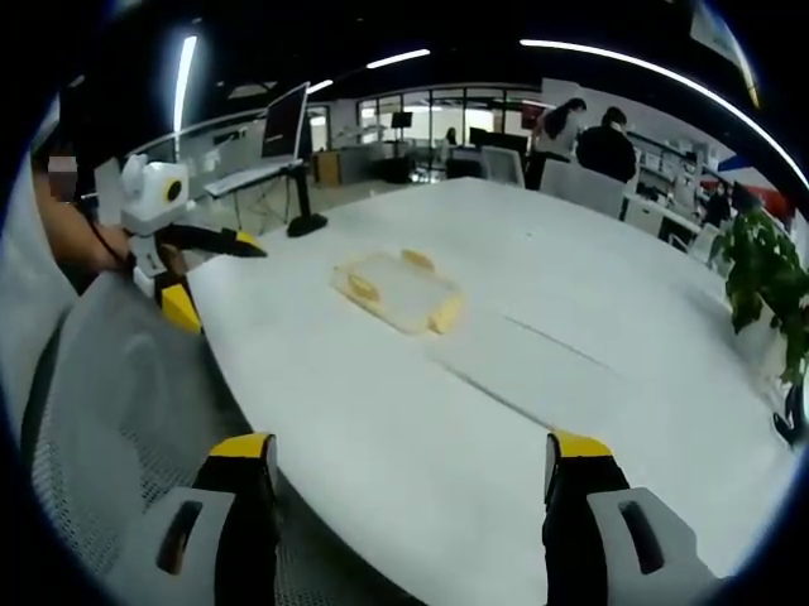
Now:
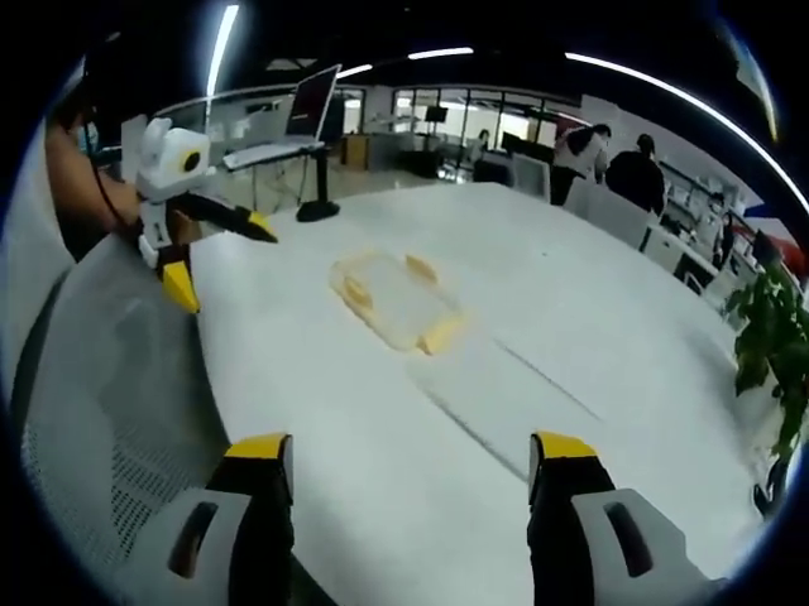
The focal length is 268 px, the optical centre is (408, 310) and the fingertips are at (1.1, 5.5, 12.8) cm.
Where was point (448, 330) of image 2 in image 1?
[453, 310]
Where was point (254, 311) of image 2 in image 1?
[261, 320]
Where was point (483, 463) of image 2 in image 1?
[509, 421]
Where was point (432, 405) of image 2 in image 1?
[451, 377]
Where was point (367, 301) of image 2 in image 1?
[373, 294]
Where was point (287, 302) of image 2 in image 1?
[294, 307]
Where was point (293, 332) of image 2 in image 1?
[305, 332]
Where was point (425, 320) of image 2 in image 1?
[430, 304]
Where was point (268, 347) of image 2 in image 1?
[283, 349]
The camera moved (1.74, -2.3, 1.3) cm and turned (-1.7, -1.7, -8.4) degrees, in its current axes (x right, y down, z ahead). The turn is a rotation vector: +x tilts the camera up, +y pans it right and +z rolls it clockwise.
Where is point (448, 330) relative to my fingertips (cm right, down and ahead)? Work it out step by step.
In image 1: (453, 310)
Lens distortion: small
Corrected for the turn = (453, 310) rotated by (1.7, 1.7, 8.4) degrees = (461, 309)
Disparity in y = 309 − 330 = -21 px
Pixels from centre = 309 − 310 = -1 px
Depth = (focal length × move down − pixels from centre × move ahead) / disparity = (268 × (-2.3) − (-1) × 1.3) / (-21) = (-616.4 − (-1.3)) / (-21) = -615.1 / (-21) = 29.3 cm
Right of the camera ≈ 4.5 cm
Down from the camera ≈ 2.3 cm
Offset = (right, down, depth) − fingertips = (4.5, 2.3, 29.3) − (1.1, 5.5, 12.8) = (3.4, -3.2, 16.5) cm
Between the fingers? no
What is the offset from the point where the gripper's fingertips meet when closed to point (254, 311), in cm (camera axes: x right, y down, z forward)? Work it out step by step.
In image 1: (261, 320)
Lens distortion: large, but it mostly cancels out here
Corrected for the turn = (261, 320) rotated by (1.7, 1.7, 8.4) degrees = (272, 291)
Disparity in y = 291 − 311 = -20 px
Pixels from centre = 291 − 310 = -19 px
Depth = (focal length × move down − pixels from centre × move ahead) / disparity = (268 × (-2.3) − (-19) × 1.3) / (-20) = (-616.4 − (-24.7)) / (-20) = -591.7 / (-20) = 29.6 cm
Right of the camera ≈ -19.2 cm
Down from the camera ≈ 0.1 cm
Offset = (right, down, depth) − fingertips = (-19.2, 0.1, 29.6) − (1.1, 5.5, 12.8) = (-20.3, -5.4, 16.8) cm
Between the fingers? no
